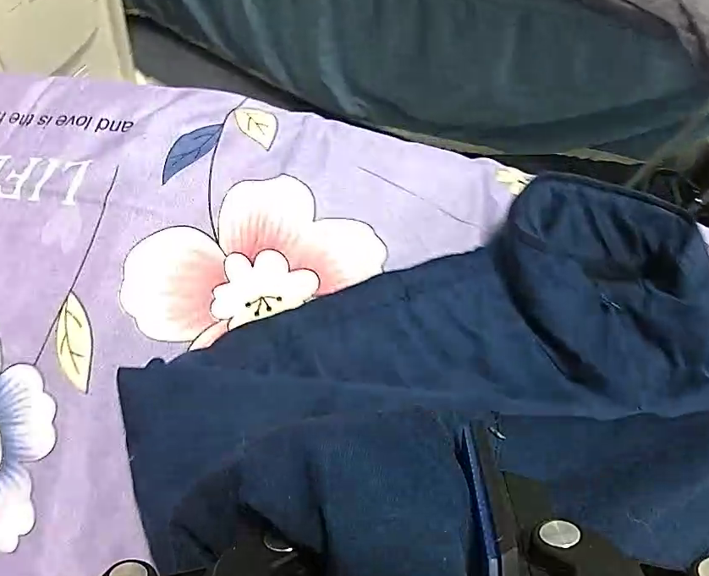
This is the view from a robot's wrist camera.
the navy garment near (593, 342) or the spot at pixel (141, 47) in front = The navy garment near (593, 342)
more distant of the spot at pixel (623, 171) / the floral sheet near (25, 242) = The spot at pixel (623, 171)
